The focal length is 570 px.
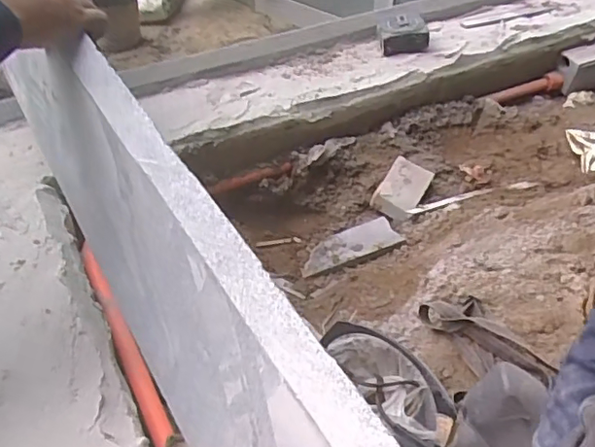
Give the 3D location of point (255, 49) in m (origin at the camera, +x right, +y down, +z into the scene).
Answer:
(-0.076, -0.313, 1.015)

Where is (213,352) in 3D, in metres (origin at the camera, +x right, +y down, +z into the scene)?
(-0.056, 0.085, 0.375)

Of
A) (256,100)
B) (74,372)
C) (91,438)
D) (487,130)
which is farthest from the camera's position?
(487,130)

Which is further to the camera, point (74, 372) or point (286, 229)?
point (286, 229)

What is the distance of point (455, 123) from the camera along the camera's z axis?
1.019m

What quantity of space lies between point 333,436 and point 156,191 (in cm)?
22.2

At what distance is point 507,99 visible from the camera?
108.6 centimetres

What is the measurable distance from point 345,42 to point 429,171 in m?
0.304

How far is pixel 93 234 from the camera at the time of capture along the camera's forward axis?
0.567 metres

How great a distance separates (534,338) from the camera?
594 millimetres

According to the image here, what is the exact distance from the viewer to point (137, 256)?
47.1cm

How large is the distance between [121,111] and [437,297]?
0.414 metres

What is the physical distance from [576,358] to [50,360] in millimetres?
457

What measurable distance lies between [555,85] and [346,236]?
0.594 meters

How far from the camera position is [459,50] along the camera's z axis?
1034 millimetres

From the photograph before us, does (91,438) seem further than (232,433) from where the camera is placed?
Yes

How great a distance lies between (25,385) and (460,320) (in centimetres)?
43.9

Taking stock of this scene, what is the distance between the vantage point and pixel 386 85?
957 millimetres

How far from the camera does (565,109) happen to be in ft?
3.560

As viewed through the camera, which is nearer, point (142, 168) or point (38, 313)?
point (142, 168)

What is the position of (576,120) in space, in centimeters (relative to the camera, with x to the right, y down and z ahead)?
(52.5, -19.5, 106.6)

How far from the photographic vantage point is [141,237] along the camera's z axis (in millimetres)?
454

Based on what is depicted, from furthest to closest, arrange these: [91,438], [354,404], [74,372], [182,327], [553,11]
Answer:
[553,11]
[74,372]
[91,438]
[182,327]
[354,404]
